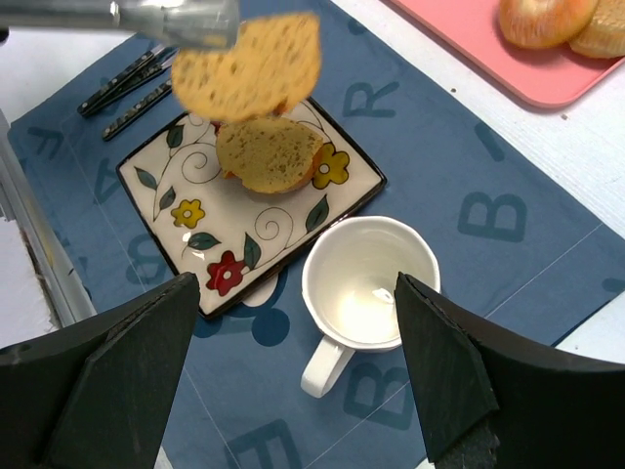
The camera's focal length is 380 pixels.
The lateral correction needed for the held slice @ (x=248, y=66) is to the left.
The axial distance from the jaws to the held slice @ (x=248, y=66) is nineteen centimetres.
